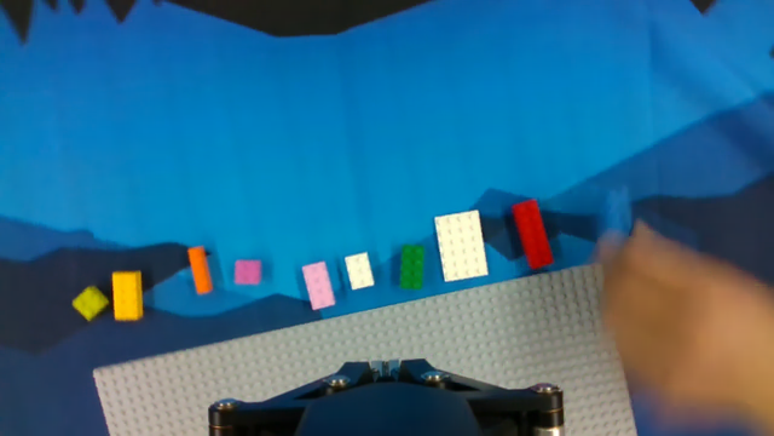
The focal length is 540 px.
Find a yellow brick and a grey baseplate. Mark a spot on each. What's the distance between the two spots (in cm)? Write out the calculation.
Yellow brick: pixel (127, 280), depth: about 39.2 cm
Grey baseplate: pixel (512, 333), depth: about 40.8 cm
Difference across the image: about 28.2 cm
Depth difference = 40.8 - 39.2 = 1.6 cm
Distance = sqrt(difference across the image^2 + depth difference^2) = sqrt(28.2^2 + 1.6^2) = 28.2 cm
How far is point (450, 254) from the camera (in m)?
0.400
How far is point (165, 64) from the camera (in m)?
0.389
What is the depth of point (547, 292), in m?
0.406
